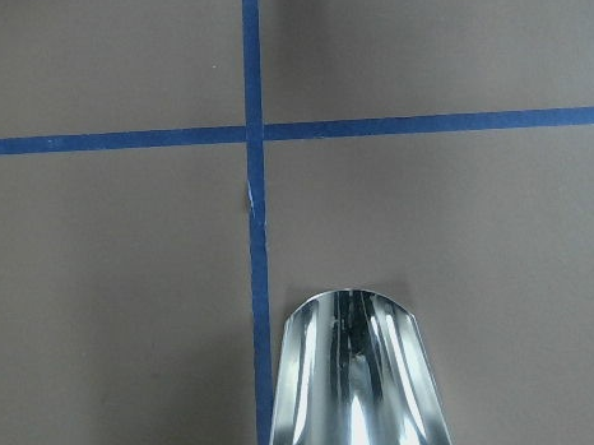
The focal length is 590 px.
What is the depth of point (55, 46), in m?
0.360
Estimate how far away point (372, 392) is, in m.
0.314
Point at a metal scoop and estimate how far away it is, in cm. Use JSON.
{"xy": [356, 395], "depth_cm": 31.4}
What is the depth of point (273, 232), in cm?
34.5
